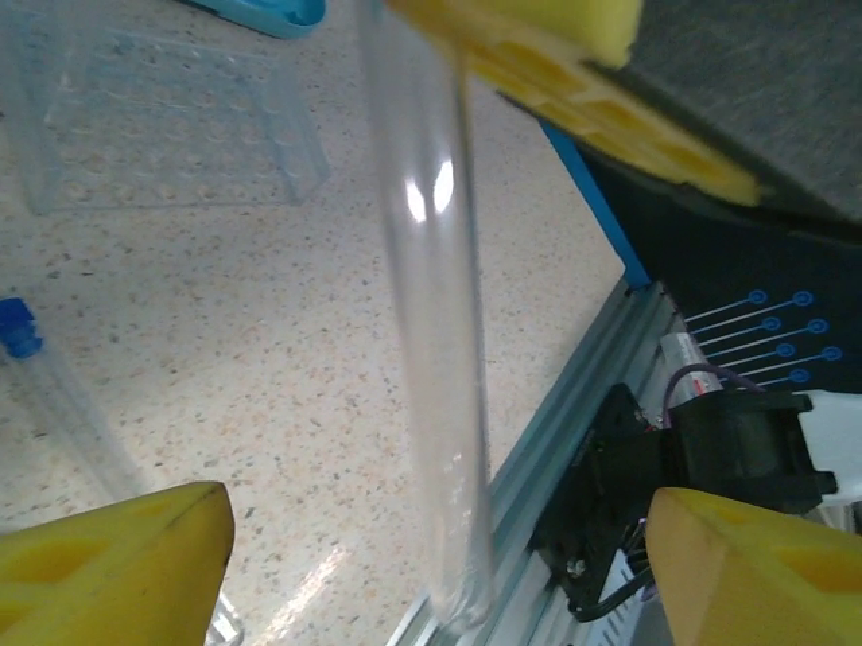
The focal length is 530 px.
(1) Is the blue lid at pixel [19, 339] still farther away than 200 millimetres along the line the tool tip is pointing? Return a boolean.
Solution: false
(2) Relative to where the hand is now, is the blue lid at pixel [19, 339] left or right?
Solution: left
